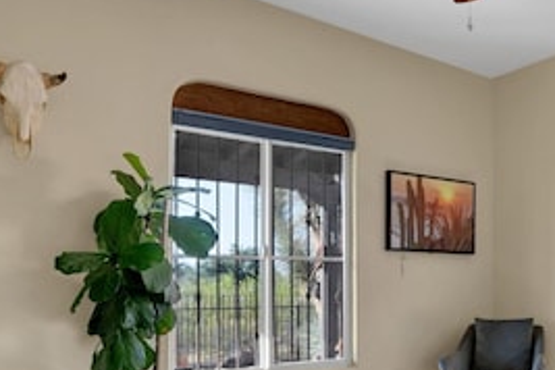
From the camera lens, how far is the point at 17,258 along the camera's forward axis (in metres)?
3.26

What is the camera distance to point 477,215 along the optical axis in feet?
15.4

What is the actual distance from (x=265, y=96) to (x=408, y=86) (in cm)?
116

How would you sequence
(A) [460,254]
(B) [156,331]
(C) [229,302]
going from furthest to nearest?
(A) [460,254]
(C) [229,302]
(B) [156,331]

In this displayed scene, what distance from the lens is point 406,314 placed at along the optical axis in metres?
4.26

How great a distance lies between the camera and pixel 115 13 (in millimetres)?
3650

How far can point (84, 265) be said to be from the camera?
3.04m

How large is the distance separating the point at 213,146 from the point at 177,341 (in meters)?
1.19

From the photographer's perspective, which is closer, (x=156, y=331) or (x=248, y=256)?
(x=156, y=331)

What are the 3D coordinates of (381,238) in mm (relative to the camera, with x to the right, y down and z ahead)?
(741, 378, 4241)

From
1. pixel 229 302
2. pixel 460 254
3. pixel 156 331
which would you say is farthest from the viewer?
pixel 460 254

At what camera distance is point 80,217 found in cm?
341

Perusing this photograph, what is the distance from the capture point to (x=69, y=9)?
11.6ft

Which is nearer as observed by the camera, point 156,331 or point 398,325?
point 156,331

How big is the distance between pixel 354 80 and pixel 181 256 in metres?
1.69

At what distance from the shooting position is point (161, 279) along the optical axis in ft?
9.80

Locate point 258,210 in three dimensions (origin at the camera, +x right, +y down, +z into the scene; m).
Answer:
(-0.10, 0.18, 3.98)

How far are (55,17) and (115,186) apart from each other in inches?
34.0

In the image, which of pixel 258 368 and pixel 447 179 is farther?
pixel 447 179

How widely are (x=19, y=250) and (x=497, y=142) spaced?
3.47 meters

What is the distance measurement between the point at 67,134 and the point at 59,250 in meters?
0.59

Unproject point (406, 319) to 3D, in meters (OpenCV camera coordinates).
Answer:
(0.93, 0.97, 4.25)

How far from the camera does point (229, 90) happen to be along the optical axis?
395 centimetres
